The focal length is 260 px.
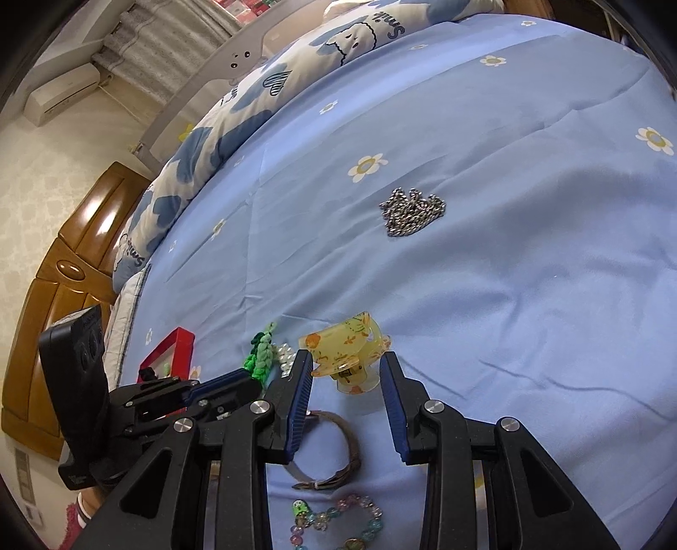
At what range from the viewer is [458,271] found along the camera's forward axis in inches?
5.96

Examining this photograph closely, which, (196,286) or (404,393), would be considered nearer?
(404,393)

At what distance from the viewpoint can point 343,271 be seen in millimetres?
214

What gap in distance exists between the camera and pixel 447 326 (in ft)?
0.463

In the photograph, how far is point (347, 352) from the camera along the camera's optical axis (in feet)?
0.388

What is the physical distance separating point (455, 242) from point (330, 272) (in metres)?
0.108

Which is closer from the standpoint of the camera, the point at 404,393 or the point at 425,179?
the point at 404,393

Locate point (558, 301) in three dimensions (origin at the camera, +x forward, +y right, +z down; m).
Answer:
(0.106, 0.117, 0.006)

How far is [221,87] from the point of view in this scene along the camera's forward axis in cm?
102.6

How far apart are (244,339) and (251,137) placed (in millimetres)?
683

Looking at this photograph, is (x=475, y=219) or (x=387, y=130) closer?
(x=475, y=219)

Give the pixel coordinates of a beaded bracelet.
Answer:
[338,525]

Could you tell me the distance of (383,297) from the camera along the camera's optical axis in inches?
6.97

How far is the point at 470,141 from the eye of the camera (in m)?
0.198

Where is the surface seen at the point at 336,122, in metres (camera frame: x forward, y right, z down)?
(0.381, -0.014, -0.289)

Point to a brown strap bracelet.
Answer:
(340, 448)

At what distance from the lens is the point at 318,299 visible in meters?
0.215

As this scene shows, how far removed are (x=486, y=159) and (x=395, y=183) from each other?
0.090m

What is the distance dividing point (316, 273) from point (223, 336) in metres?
0.144
